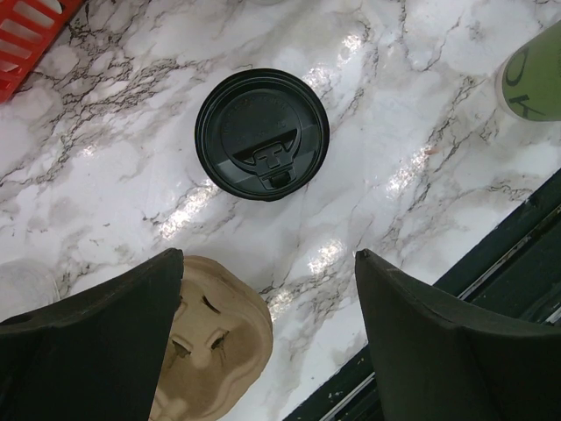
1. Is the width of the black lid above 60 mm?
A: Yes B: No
A
